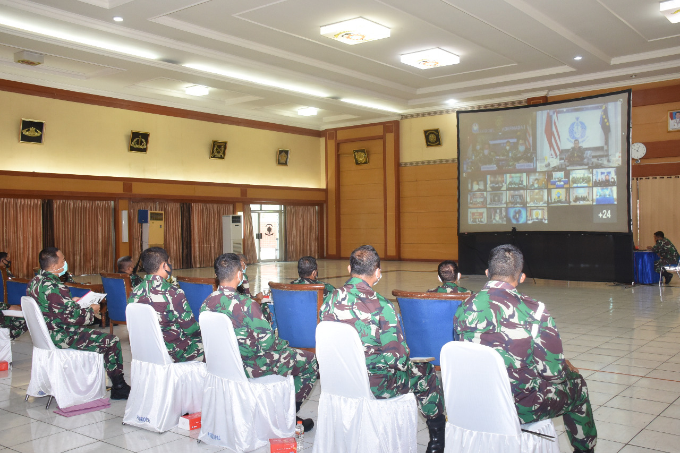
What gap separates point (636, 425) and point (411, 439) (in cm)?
169

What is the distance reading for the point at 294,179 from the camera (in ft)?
60.3

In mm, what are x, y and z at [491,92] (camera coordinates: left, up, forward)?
(-3937, 3501, 14617)

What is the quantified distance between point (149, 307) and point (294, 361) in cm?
98

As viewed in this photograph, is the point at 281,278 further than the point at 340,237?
No

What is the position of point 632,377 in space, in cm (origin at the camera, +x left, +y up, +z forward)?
(-246, -127, 471)

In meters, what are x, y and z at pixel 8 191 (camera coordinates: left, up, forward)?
(7.08, 0.74, 12.00)

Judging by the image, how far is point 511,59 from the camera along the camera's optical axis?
12297 mm

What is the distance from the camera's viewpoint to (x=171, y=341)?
378 cm

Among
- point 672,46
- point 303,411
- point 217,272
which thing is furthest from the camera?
point 672,46

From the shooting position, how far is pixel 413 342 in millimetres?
3957

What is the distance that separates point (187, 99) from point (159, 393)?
1261cm

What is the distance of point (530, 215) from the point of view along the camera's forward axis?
11875mm

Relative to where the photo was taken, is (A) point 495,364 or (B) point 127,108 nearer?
(A) point 495,364

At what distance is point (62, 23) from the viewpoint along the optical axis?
9.16 m

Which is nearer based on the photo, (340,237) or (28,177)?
(28,177)

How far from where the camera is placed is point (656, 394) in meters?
4.24

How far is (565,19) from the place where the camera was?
992 centimetres

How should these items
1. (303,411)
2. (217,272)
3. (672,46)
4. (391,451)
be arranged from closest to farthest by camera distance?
(391,451) < (217,272) < (303,411) < (672,46)

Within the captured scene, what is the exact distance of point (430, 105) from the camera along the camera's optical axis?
16.4 metres

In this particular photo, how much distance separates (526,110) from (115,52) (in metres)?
8.28

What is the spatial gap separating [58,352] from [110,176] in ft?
34.7

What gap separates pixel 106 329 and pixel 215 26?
5.62 metres
